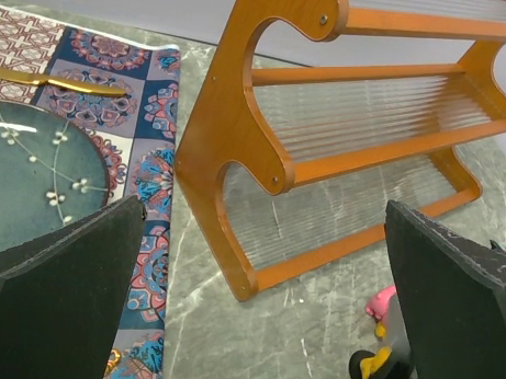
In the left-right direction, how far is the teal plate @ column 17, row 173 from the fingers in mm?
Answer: Left 264 mm
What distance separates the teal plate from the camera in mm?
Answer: About 432 mm
